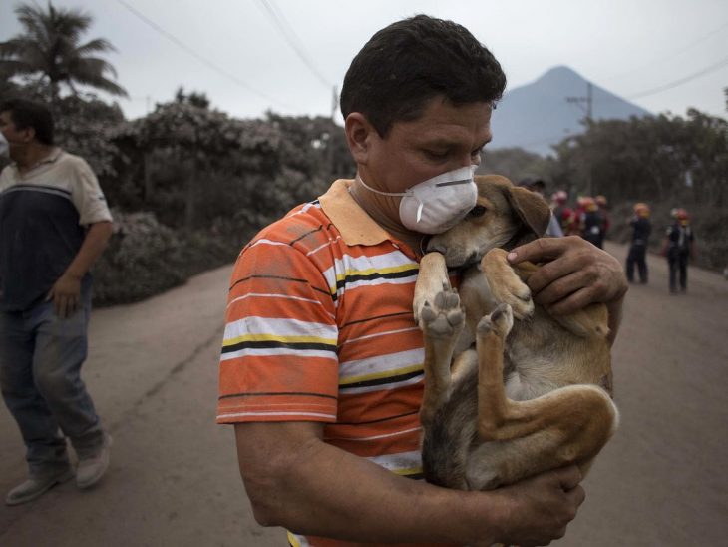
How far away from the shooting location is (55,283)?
4000mm

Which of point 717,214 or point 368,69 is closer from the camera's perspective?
point 368,69

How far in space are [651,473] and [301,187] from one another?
20973mm

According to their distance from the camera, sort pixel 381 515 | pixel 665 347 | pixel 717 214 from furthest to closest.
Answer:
pixel 717 214 > pixel 665 347 > pixel 381 515

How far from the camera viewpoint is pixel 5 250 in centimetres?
406

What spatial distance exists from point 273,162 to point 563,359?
19731mm

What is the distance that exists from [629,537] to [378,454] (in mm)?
3254

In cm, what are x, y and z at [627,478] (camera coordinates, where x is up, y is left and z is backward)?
(-169, -217, -471)

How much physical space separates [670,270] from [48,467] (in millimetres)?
13585

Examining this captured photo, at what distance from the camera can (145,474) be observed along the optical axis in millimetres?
4535

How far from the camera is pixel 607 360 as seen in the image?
1.97 m

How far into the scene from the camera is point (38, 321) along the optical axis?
3965 mm

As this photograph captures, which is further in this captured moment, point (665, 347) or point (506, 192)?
point (665, 347)

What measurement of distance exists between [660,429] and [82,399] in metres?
5.28

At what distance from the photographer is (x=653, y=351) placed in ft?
28.0

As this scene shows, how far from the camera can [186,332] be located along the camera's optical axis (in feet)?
28.7

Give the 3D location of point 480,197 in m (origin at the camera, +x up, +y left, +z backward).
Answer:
(0.29, -0.45, -2.19)

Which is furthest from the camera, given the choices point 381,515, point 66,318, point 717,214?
point 717,214

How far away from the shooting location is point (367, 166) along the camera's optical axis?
5.52 ft

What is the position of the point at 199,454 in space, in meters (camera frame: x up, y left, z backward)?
(-1.56, 1.41, -4.91)

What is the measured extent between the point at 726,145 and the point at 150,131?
2416cm

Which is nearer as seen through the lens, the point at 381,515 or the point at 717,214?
the point at 381,515

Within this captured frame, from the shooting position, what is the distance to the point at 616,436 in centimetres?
551
